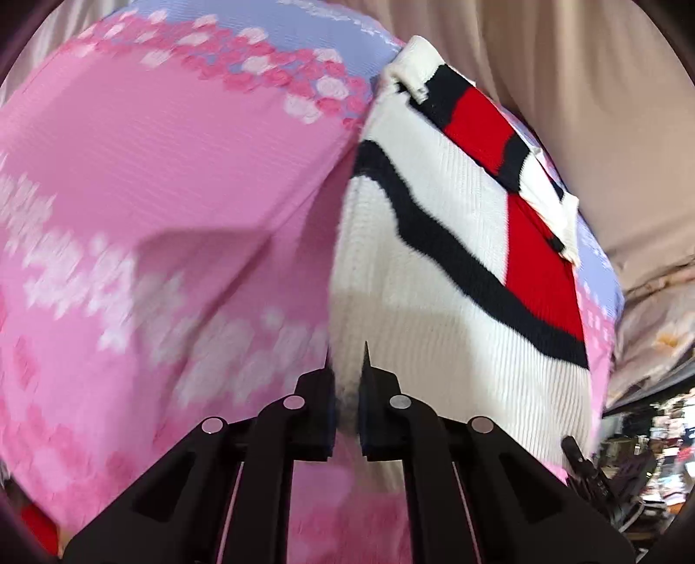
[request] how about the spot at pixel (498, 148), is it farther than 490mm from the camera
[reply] no
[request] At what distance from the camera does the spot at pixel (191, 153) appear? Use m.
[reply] The camera is 0.155m from the spot at pixel (191, 153).
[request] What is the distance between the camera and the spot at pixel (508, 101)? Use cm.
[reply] Looks like 39.4cm.
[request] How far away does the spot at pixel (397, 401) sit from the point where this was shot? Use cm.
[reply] It's roughly 7.9cm from the lens.
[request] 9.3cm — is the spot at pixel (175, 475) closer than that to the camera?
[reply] yes
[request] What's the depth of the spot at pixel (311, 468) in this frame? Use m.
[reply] 0.147m from the camera.
